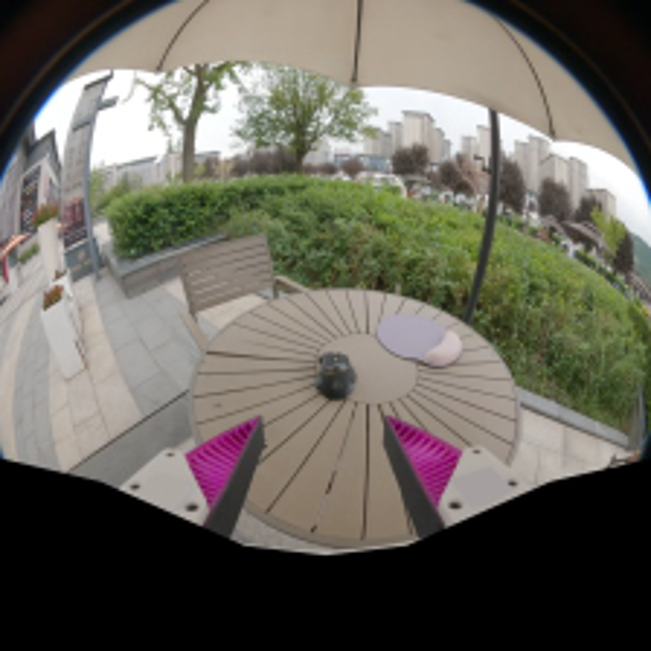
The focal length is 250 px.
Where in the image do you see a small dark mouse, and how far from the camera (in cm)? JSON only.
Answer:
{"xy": [338, 373], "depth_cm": 51.6}

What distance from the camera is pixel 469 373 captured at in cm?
57.1

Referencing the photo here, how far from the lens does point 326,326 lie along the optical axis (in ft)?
2.373

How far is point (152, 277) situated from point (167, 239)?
627 mm

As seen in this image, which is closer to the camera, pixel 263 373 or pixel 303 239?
pixel 263 373

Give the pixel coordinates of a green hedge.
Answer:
(350, 219)

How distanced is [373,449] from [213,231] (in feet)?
12.198

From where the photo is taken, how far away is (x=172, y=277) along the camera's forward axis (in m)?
2.758

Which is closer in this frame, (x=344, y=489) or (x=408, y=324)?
(x=344, y=489)

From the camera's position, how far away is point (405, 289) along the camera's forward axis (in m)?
2.007

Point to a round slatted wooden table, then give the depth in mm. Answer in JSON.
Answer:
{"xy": [277, 393], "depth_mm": 512}

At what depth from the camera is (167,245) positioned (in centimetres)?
282.2

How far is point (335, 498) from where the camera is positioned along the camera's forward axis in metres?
0.325

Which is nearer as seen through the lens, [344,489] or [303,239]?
[344,489]

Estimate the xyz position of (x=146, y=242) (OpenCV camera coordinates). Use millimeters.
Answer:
(-2339, -1070, 2572)

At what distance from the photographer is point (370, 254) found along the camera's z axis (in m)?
2.149

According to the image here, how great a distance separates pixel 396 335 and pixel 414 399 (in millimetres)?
230

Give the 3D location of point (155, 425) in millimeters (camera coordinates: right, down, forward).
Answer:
(-1015, 602, 1167)

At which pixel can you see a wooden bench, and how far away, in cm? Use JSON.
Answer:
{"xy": [228, 274], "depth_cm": 116.7}

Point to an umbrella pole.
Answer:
(489,210)

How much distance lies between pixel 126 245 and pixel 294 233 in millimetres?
2263

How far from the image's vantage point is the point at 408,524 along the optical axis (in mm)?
273
